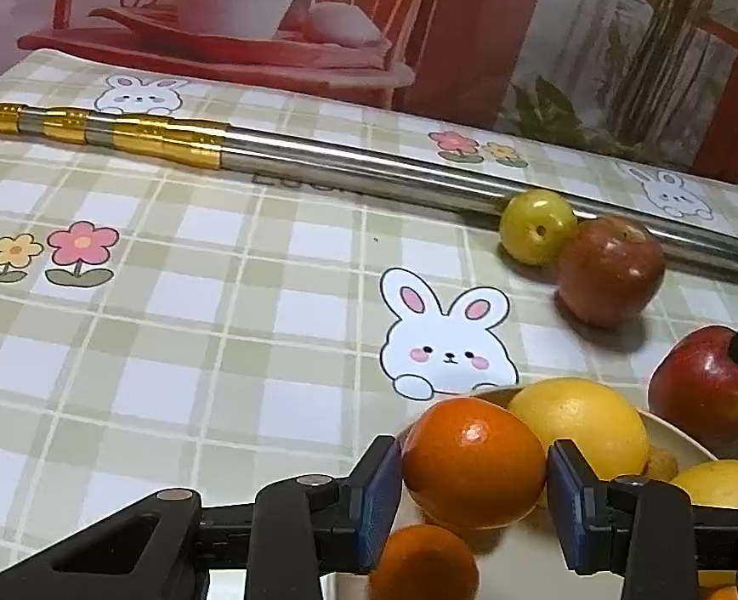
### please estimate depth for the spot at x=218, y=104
approximately 19.1 inches

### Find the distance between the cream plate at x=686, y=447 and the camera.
approximately 10.5 inches

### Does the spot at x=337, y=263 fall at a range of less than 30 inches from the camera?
yep

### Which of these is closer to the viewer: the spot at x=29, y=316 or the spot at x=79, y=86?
the spot at x=29, y=316

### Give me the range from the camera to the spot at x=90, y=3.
approximately 23.9 inches

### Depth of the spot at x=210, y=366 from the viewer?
approximately 11.4 inches

